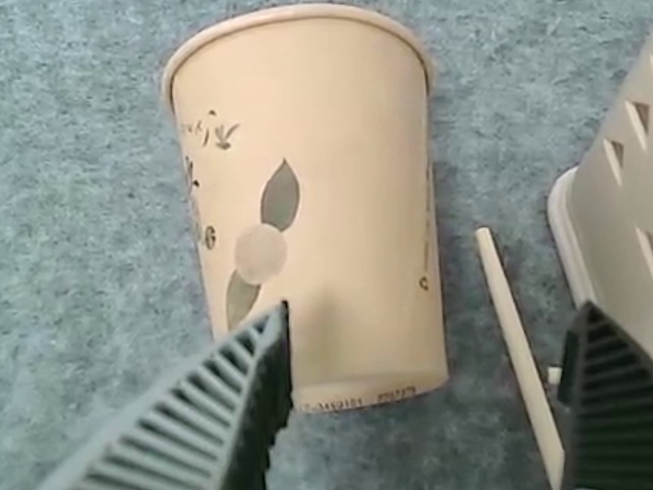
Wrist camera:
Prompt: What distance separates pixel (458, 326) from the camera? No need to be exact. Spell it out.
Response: twenty-one centimetres

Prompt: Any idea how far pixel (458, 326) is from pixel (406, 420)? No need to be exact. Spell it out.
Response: three centimetres

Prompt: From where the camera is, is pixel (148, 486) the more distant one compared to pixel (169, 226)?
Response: no

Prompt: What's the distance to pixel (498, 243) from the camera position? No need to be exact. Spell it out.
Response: twenty-two centimetres

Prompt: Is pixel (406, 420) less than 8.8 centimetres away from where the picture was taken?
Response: no

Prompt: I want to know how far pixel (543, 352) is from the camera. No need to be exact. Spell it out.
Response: twenty-one centimetres

